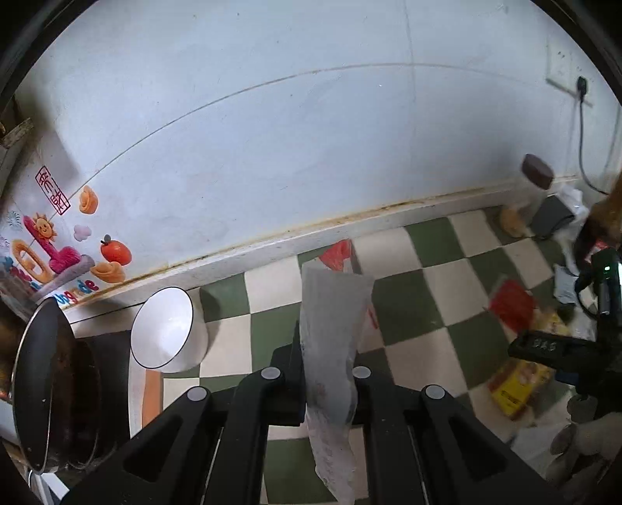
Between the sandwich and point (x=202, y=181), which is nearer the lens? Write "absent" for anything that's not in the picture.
absent
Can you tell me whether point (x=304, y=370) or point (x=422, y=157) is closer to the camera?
Point (x=304, y=370)
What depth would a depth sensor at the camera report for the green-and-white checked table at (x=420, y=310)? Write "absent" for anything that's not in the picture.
29.1 cm
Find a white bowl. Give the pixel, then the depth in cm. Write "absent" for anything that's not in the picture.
(x=164, y=329), 31.3 cm
